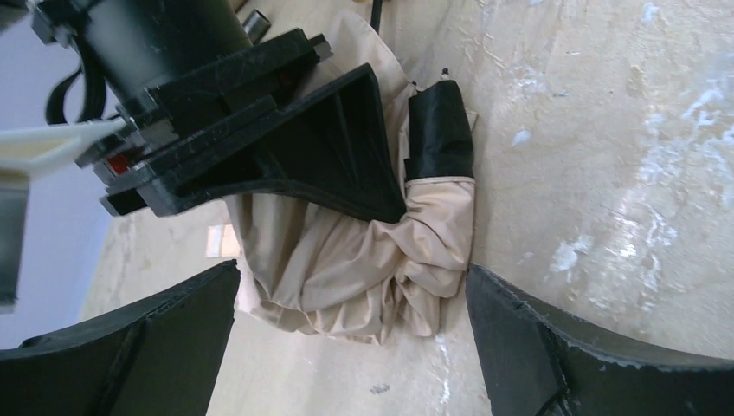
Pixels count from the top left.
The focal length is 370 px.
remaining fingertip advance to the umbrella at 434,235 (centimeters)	2.3
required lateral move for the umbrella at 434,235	right
